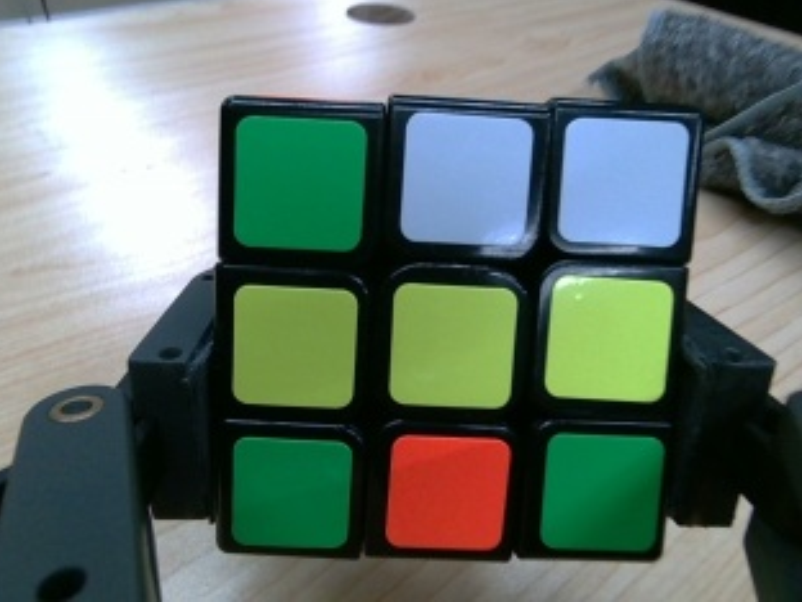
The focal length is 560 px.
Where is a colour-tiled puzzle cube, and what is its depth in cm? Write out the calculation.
Position in the image: (451, 273)
Edges: (217, 320), (677, 336)
Size in the image = √((677 − 217)² + (336 − 320)²) = 460 px
True size ≈ 6.0 cm
Distance = focal length × true size ÷ size in the image = 560 × 6.0 ÷ 460 = 7.3 cm
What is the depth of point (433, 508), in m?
0.076
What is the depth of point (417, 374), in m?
0.074
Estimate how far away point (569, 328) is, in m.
0.073
